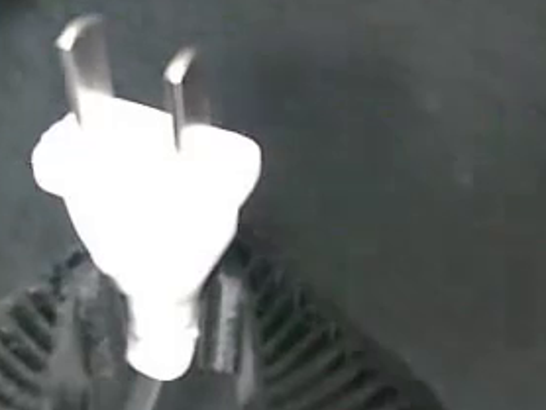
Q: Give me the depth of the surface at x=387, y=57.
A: About 0.134 meters.
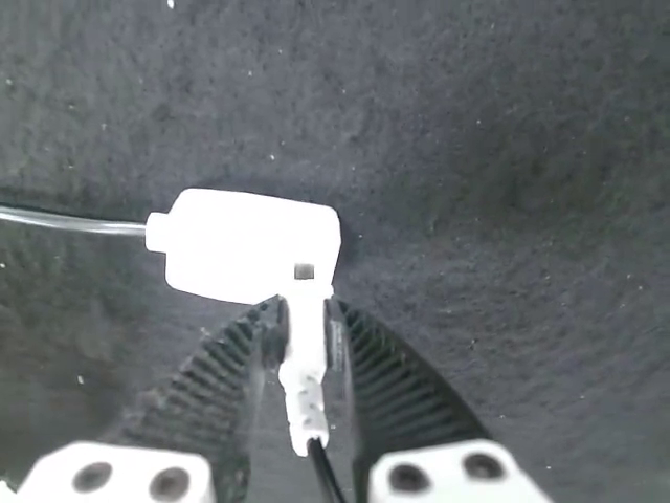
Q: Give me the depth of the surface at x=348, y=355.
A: About 0.107 meters.
